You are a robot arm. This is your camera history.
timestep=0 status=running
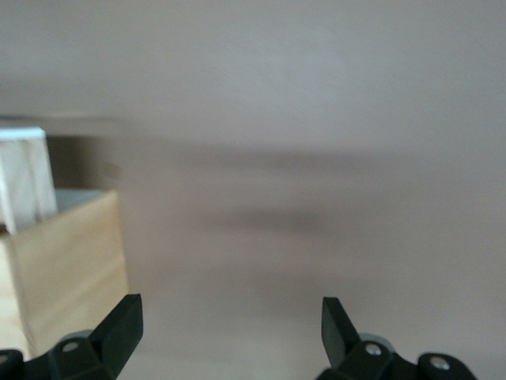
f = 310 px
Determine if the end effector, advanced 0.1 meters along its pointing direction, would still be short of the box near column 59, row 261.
yes

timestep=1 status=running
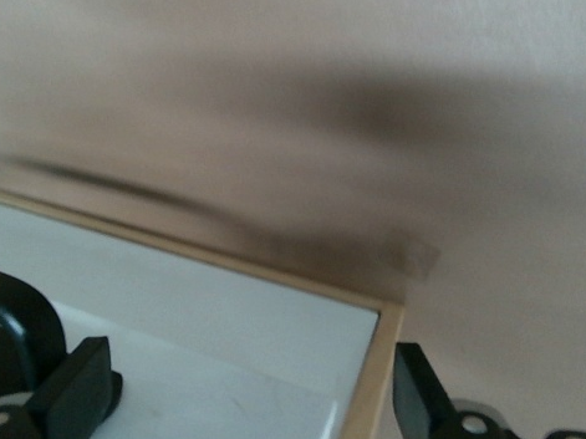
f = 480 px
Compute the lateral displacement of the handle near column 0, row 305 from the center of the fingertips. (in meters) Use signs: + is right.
-0.078

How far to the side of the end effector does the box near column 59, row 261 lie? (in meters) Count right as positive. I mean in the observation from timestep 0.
-0.231

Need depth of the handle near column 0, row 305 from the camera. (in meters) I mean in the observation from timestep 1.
0.148

